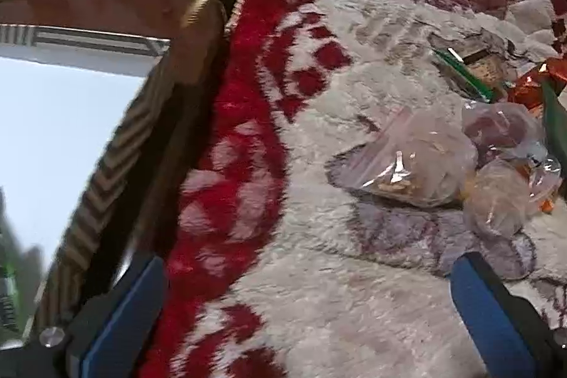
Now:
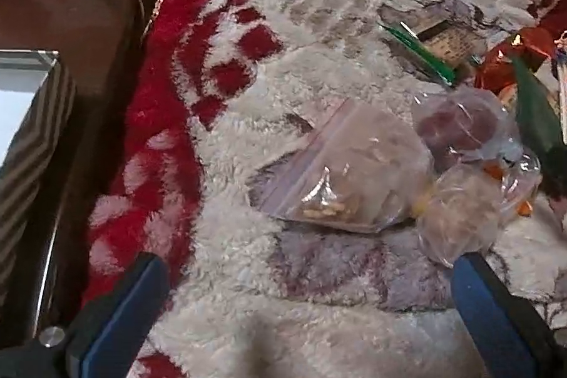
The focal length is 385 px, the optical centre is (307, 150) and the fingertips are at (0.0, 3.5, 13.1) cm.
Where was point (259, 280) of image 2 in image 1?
[338, 240]
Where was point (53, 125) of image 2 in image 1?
[157, 102]
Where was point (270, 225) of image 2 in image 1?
[347, 198]
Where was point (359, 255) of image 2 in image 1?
[419, 224]
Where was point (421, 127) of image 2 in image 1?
[467, 130]
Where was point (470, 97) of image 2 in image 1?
[507, 108]
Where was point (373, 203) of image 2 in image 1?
[433, 182]
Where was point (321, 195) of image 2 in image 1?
[393, 172]
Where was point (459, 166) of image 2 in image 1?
[497, 160]
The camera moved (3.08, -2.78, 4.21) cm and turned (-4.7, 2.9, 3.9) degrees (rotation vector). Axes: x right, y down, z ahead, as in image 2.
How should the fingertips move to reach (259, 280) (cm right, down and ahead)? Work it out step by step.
In image 1: (338, 240)
Lens distortion: small
Corrected for the turn = (338, 240) rotated by (4.7, -2.9, -3.9) degrees = (323, 205)
Parallax in y = 205 − 280 = -75 px
Pixels from centre = 205 − 150 = 55 px
Depth = (focal length × move down − pixels from centre × move ahead) / parallax = (385 × (-2.78) − 55 × 4.21) / (-75) = (-1070.3 − 231.55) / (-75) = -1301.85 / (-75) = 17.4 cm
Right of the camera ≈ -2.3 cm
Down from the camera ≈ 6.1 cm
Offset = (right, down, depth) − fingertips = (-2.3, 6.1, 17.4) − (0.0, 3.5, 13.1) = (-2.3, 2.6, 4.3) cm
If I closed now, would that point be between the fingertips? no
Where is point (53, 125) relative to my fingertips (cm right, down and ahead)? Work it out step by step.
In image 1: (157, 102)
Lens distortion: too large to triangulate
Depth by eye ≈ 17.5 cm
Right of the camera ≈ -13.7 cm
Down from the camera ≈ -1.4 cm
Offset = (right, down, depth) − fingertips = (-13.7, -1.4, 17.5) − (0.0, 3.5, 13.1) = (-13.7, -4.9, 4.4) cm
If I closed now, would that point be between the fingertips? no
